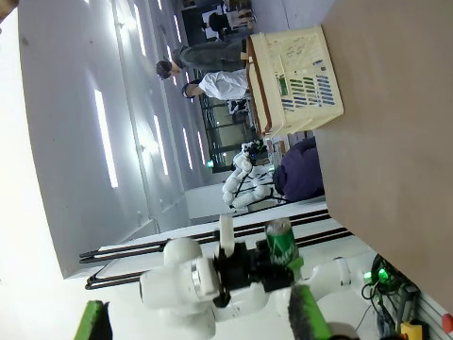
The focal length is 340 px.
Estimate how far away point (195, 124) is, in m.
6.699
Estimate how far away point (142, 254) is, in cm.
201.8
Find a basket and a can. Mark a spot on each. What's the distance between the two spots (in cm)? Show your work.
Basket: pixel (293, 78), depth ≈ 82.3 cm
Can: pixel (277, 229), depth ≈ 62.9 cm
Gap in the image plane ≈ 38.7 cm
Depth gap = 82.3 - 62.9 = 19.4 cm
Straight-line distance = sqrt(gap in the image plane^2 + depth gap^2) = sqrt(38.7^2 + 19.4^2) = 43.3 cm
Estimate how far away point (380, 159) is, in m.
0.642
